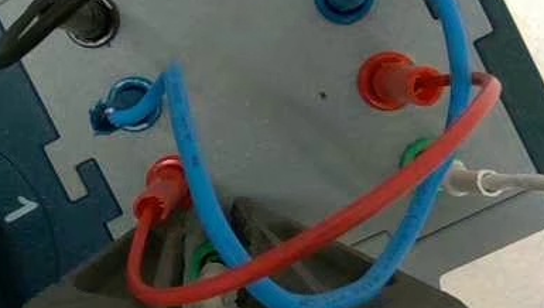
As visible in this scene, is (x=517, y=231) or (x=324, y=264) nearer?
(x=324, y=264)

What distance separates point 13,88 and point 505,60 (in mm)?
121

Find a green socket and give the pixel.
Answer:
[204, 257]

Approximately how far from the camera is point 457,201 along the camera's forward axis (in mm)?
155

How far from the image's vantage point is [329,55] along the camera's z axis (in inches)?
5.85

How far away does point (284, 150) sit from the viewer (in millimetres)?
151

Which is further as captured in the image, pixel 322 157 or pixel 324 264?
pixel 322 157

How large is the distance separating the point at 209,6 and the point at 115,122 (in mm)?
44

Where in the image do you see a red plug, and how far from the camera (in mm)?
[164, 185], 146 mm

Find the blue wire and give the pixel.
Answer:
[201, 167]

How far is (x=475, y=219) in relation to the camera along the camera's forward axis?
0.512ft

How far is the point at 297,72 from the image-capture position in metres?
0.149

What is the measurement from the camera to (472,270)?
0.251 meters

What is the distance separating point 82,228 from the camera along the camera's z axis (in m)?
0.152

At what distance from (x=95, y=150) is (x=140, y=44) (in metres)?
0.029

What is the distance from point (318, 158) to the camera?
152 mm

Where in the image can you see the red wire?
(369, 204)

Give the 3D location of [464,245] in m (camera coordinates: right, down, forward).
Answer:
(0.045, 0.022, 0.157)

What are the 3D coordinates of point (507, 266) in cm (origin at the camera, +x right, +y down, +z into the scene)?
(8.8, 4.3, 25.1)

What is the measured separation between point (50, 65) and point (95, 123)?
0.122ft
